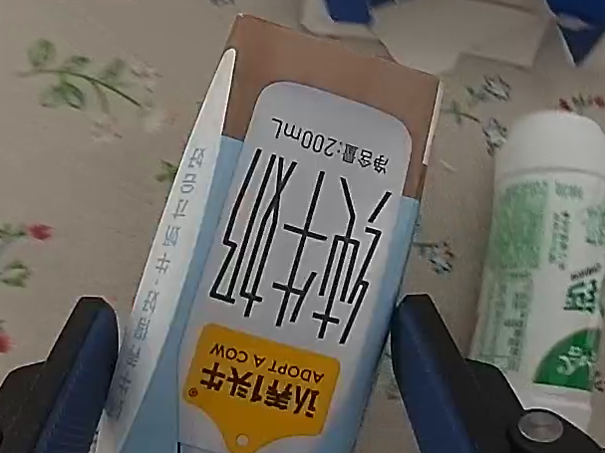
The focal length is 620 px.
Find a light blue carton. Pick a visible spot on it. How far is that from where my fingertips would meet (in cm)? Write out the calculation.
Where the fingertips would meet: at (257, 313), depth ≈ 13.1 cm
Light blue carton: at (267, 293), depth ≈ 10.4 cm
Ahead = object depth - fingertip depth = 10.4 - 13.1 = -2.7 cm
Right of the fingertips ≈ 0.2 cm
Down from the fingertips ≈ -1.1 cm
Distance = sqrt(ahead^2 + right^2 + down^2) = sqrt((-2.7)^2 + 0.2^2 + (-1.1)^2) = 2.9 cm
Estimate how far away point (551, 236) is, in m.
0.154
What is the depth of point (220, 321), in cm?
10.3
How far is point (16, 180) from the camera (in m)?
0.182
